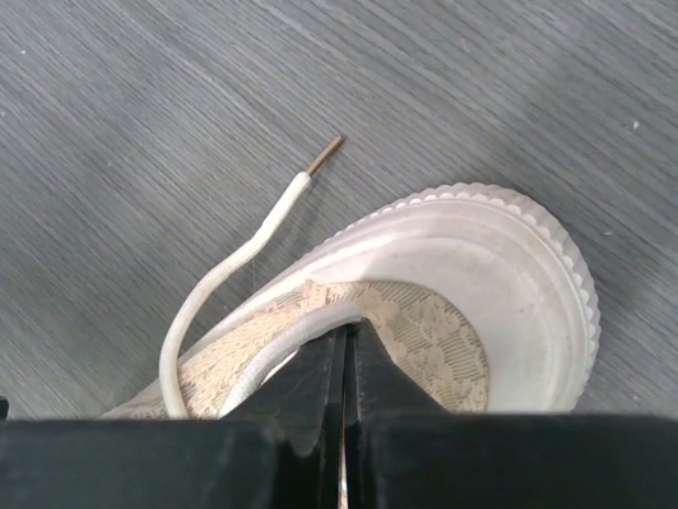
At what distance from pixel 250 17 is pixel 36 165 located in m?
0.123

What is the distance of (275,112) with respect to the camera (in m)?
0.213

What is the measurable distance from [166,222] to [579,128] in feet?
0.537

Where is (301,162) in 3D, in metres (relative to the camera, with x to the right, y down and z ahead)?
(-0.014, -0.035, 0.211)

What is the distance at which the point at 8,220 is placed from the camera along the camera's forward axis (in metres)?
0.264

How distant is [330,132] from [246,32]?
0.052m

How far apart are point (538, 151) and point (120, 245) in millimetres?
176

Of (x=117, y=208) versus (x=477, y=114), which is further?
(x=117, y=208)

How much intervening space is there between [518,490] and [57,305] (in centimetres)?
26.8

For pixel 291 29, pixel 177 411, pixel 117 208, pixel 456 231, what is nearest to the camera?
pixel 456 231

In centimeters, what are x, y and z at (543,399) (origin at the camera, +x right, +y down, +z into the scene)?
(5.4, 3.8, 14.3)

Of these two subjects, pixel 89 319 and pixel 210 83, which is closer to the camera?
pixel 210 83

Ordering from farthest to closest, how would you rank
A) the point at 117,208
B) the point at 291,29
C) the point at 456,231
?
the point at 117,208 > the point at 291,29 > the point at 456,231

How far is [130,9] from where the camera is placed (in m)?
0.230

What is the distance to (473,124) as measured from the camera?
18.9 centimetres

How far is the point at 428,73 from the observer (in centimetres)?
19.2

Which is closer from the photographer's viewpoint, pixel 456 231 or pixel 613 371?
pixel 456 231

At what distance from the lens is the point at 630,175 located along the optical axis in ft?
0.570

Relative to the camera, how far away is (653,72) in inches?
6.64

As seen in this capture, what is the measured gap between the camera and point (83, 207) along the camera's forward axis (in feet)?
0.815

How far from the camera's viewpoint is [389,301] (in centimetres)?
15.3

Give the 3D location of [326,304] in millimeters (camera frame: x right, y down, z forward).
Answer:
(-3, 14, 160)
